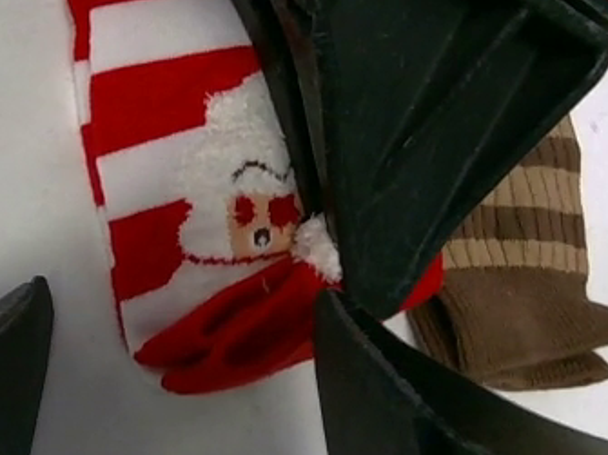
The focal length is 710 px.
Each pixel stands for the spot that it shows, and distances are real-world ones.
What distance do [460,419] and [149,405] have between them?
9.6 cm

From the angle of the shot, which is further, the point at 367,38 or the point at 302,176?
the point at 302,176

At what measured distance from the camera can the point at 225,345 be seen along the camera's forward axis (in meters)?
0.165

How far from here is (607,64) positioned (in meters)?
0.155

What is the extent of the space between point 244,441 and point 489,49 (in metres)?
0.106

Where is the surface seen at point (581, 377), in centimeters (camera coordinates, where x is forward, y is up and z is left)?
(22.8, -4.6, -8.3)

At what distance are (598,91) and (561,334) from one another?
0.334 feet

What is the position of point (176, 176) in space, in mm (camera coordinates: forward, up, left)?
(166, 12, 30)

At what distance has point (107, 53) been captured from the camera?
0.161 metres

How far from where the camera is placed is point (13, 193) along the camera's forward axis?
0.151m

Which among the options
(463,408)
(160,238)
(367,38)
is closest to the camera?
(463,408)

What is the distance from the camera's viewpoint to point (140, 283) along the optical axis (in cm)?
16.1

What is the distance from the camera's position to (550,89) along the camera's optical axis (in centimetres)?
15.8

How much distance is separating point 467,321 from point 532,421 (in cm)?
12.1

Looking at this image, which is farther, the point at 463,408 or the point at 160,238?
the point at 160,238

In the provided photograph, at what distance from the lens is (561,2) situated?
146 mm

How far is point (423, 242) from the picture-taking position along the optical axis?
17.1 cm

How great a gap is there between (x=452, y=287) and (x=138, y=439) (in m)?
0.098

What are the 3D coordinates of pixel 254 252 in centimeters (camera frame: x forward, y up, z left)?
(17.4, -0.6, 1.2)

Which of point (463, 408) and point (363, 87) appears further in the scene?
point (363, 87)

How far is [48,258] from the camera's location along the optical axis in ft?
0.504

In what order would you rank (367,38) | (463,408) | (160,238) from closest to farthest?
1. (463,408)
2. (367,38)
3. (160,238)

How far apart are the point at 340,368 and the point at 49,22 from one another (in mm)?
105
